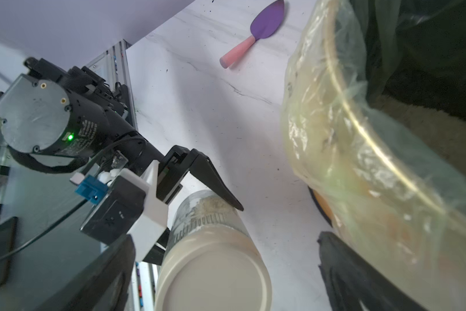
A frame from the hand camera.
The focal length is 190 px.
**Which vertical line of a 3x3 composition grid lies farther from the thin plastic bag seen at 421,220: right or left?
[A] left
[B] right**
A

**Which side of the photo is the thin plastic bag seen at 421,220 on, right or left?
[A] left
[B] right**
B

